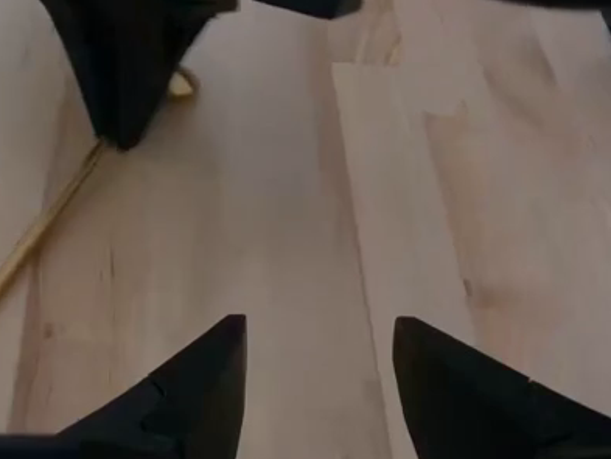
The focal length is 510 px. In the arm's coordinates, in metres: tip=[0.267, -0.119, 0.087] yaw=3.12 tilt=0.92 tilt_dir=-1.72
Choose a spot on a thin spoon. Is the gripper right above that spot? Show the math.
Thin spoon: pixel (28, 252)
Where the gripper would land: (269, 437)
Error right in the picture ≈ -0.101 m
Error up in the picture ≈ 0.068 m
Picture right, in the arm's axes = (cos(yaw), sin(yaw)) = (cos(3.12), sin(3.12)) = (-1.000, 0.022)
Picture up, in the arm's axes = (-sin(yaw), cos(yaw)) = (-0.022, -1.000)
Move = error right × picture right + error up × picture up = -0.101 × (-1.000, 0.022) + 0.068 × (-0.022, -1.000) = (0.100, -0.070) m
Goal = tip + move = (0.267, -0.119) + (0.100, -0.070) = (0.367, -0.189) m
Length of the move = √(0.100² + (-0.070)²) = 0.122 m
Lined up (within 0.02 m)? 0.122 ≥ 0.02, so no
